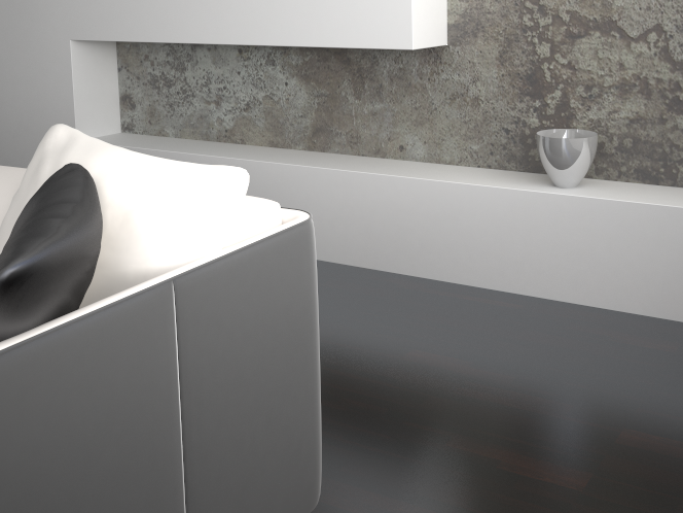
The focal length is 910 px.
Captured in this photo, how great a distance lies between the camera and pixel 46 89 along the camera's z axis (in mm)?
4437

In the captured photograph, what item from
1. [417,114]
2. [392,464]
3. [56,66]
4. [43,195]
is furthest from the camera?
[56,66]

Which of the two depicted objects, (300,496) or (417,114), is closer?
(300,496)

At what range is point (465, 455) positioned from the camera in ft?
7.38

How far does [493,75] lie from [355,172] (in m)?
0.66

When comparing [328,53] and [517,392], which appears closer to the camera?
[517,392]

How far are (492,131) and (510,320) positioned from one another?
0.82 metres

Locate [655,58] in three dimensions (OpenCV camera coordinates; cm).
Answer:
(110, -69, 306)

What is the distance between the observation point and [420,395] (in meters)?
2.56

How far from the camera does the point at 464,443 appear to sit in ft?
7.56

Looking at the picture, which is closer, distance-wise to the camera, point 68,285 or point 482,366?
point 68,285

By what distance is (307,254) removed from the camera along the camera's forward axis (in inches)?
70.9

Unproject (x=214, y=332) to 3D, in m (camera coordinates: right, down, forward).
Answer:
(-0.21, 0.12, 1.58)

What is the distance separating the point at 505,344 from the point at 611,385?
1.30 feet

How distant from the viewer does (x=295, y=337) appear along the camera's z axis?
180 cm

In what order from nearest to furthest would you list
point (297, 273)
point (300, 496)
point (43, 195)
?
point (43, 195) < point (297, 273) < point (300, 496)

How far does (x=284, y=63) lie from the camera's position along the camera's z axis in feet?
13.0

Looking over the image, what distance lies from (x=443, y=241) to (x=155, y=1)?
1.67 metres

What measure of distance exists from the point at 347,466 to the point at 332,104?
2.00m

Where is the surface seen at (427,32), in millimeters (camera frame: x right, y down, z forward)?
(323, -842, 3348)

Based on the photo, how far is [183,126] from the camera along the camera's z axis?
14.4 ft

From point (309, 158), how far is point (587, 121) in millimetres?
1201

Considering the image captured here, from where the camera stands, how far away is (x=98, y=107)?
4.48 m
